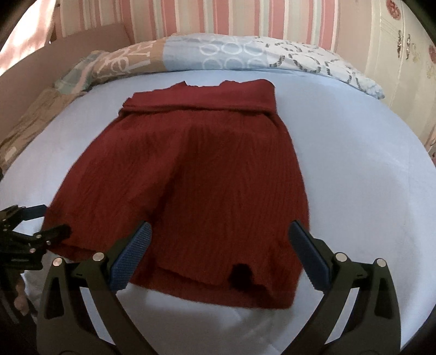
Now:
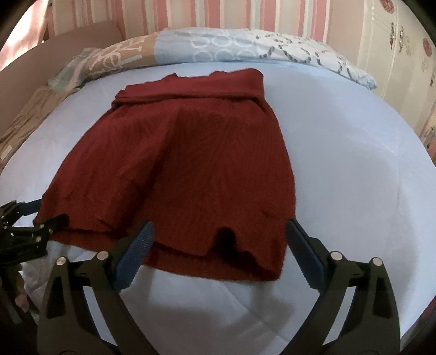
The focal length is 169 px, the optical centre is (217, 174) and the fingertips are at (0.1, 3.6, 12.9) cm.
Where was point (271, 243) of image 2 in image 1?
[284, 272]
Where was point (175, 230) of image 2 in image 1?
[188, 257]
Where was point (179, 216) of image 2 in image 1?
[192, 242]
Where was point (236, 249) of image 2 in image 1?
[250, 277]
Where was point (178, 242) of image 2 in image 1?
[190, 270]
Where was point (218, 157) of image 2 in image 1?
[230, 178]
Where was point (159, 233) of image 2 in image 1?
[171, 259]
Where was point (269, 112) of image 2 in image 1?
[282, 128]
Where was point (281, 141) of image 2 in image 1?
[294, 161]
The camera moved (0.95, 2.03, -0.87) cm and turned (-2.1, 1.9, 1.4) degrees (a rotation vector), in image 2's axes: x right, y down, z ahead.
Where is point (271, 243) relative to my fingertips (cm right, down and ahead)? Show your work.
In image 1: (284, 272)
Lens distortion: too large to triangulate
Depth by eye ~ 14.6 cm
Right of the camera ~ 5.1 cm
Down from the camera ~ 6.6 cm
Offset = (right, down, depth) - fingertips = (5.1, 6.6, 14.6) - (0.1, 3.6, 12.9) = (5.0, 3.0, 1.7) cm
If I closed now, would that point be between the fingertips? no
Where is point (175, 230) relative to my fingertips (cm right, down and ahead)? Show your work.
In image 1: (188, 257)
Lens distortion: too large to triangulate
Depth by eye ~ 15.7 cm
Right of the camera ~ -4.2 cm
Down from the camera ~ 5.5 cm
Offset = (right, down, depth) - fingertips = (-4.2, 5.5, 15.7) - (0.1, 3.6, 12.9) = (-4.3, 1.9, 2.8) cm
If I closed now, would that point be between the fingertips? no
